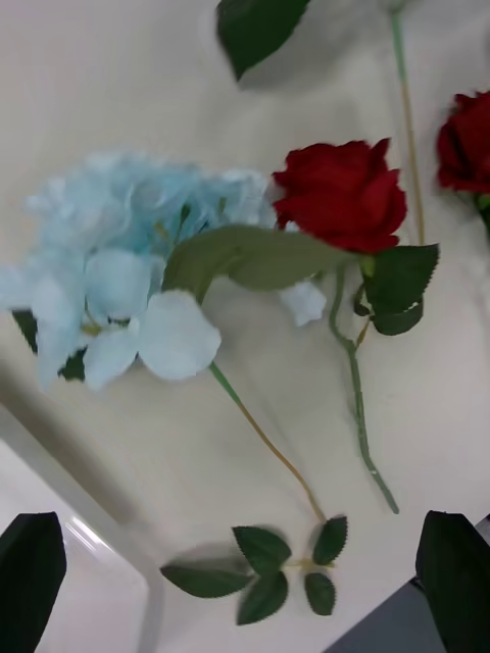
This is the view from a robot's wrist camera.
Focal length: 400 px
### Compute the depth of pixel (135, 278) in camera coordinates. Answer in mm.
176 mm

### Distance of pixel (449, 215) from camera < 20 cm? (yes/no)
no

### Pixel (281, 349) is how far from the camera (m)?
0.298 m

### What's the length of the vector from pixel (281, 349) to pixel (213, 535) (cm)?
15.9 cm

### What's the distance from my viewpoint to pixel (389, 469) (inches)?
13.7 in

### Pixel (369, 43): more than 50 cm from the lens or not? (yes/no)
no

